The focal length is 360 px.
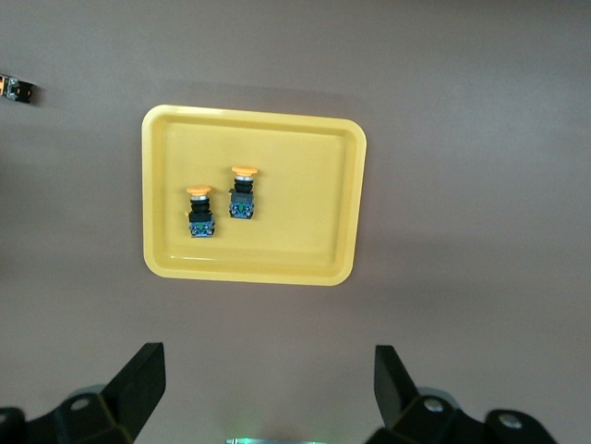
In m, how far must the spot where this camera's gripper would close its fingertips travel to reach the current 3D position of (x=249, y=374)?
0.535

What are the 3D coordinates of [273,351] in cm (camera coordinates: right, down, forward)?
(-4.3, 22.9, 64.1)

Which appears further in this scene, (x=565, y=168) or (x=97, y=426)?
(x=565, y=168)

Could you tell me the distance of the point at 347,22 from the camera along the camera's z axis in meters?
0.528

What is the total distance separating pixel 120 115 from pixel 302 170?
29.0 centimetres

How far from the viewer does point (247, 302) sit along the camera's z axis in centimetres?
61.7

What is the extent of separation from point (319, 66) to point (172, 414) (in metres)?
0.661

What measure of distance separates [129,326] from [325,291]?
345 millimetres

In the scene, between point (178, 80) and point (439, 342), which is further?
point (439, 342)

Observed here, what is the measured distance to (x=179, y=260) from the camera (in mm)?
592

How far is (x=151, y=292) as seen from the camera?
23.80 inches

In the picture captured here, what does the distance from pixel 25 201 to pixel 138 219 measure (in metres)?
0.175

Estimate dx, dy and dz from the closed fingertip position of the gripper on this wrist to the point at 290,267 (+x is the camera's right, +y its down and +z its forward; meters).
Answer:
(-0.002, 0.015, 0.438)

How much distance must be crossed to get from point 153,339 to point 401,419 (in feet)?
2.007

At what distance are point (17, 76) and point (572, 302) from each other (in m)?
0.992

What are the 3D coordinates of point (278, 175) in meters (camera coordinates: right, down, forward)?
(-0.031, -0.077, 0.574)

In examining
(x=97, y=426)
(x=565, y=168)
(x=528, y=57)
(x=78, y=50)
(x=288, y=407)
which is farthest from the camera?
(x=288, y=407)

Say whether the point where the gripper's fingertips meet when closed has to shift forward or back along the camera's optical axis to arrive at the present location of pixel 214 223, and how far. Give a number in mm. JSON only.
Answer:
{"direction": "forward", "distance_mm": 411}

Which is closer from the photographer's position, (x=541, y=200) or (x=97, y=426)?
(x=97, y=426)

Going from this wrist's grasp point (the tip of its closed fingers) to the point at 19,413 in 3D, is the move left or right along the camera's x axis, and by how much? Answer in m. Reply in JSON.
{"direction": "left", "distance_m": 0.073}

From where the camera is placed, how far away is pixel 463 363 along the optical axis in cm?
66.6

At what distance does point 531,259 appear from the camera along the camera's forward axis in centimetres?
62.7

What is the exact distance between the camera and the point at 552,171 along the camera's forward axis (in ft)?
1.951

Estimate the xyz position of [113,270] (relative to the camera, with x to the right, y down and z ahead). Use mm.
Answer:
(-308, 79, 593)

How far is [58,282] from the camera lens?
1.940 feet

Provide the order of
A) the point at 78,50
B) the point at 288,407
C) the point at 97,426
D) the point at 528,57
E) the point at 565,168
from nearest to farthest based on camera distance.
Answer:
the point at 97,426 < the point at 78,50 < the point at 528,57 < the point at 565,168 < the point at 288,407

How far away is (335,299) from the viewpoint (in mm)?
625
